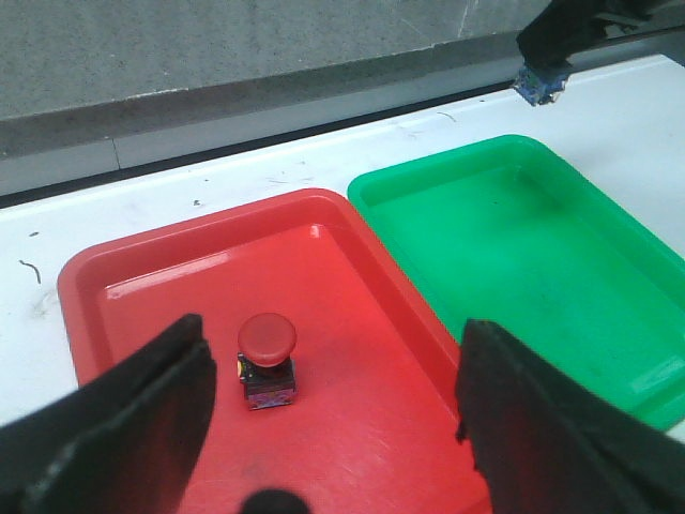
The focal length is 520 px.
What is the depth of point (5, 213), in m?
0.500
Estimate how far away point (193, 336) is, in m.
0.099
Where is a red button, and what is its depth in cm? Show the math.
Location: (268, 336)
Endpoints: (248, 319), (287, 358)
Size in the image = √((287 - 248)² + (358 - 319)²) = 55 px
Physical size ≈ 3.7 cm
Distance from the camera = focal length · physical size / size in the image = 520 · 3.7 / 55 = 35.0 cm
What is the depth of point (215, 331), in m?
0.430
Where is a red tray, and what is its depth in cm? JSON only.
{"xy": [362, 443], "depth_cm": 37.6}
